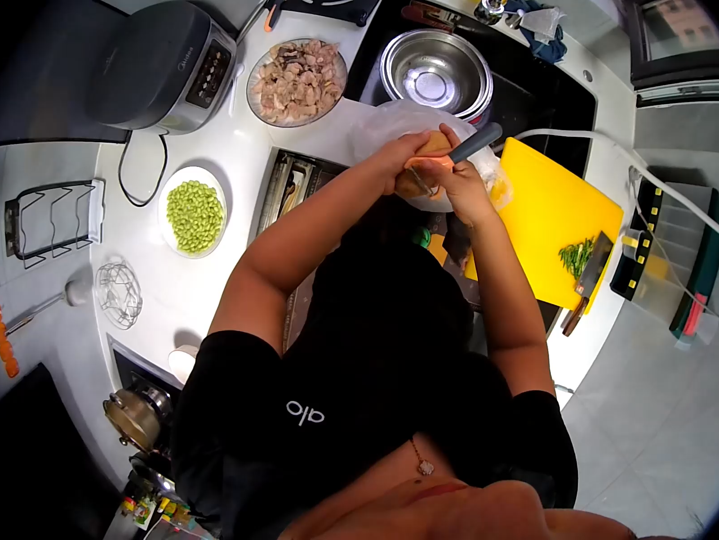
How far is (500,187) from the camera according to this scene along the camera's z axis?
0.492 metres

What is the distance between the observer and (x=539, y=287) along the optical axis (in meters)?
0.572

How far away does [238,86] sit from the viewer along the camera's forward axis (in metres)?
0.468

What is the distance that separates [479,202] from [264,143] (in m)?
0.439

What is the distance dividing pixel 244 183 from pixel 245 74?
256mm

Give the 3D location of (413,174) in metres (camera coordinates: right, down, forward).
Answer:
(0.071, -0.127, 0.351)

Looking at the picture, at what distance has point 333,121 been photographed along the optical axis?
0.491 m

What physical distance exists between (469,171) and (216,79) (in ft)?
1.548

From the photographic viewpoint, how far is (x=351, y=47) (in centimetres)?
44.3

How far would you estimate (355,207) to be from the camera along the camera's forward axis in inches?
13.73

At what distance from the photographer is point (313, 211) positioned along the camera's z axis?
330mm

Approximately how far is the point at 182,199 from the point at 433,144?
537 mm

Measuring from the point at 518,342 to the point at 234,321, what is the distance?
33.5cm

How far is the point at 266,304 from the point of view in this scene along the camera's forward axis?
0.299 metres

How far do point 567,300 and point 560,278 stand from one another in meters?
0.085

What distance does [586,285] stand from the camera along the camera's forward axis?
57.3cm

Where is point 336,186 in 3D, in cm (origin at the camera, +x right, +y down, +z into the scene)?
(-2.9, -10.4, 33.4)

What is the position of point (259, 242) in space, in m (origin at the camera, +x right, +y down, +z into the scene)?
(-0.127, -0.035, 0.335)
